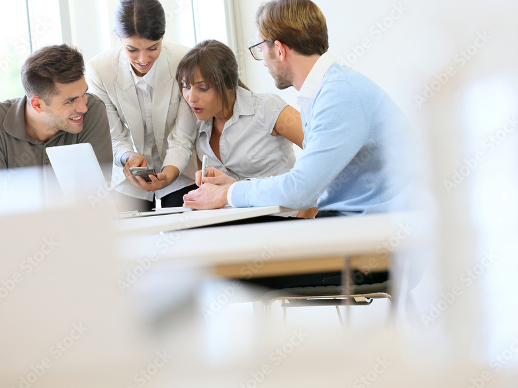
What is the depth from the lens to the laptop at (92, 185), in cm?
416.9
